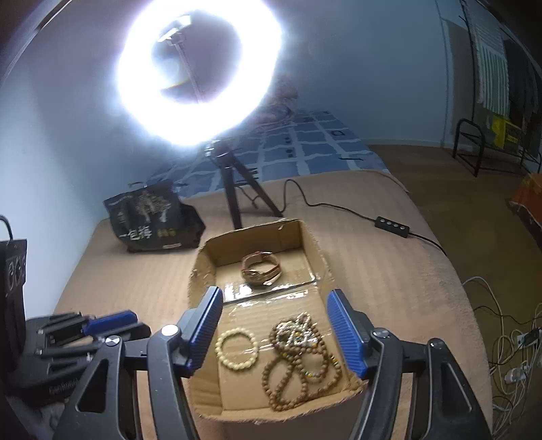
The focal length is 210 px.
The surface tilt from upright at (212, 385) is 10 degrees.
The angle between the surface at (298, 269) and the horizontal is 0 degrees.
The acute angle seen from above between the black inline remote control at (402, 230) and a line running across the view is 42 degrees.
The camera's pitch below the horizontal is 37 degrees.
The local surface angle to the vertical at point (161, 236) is 18 degrees.
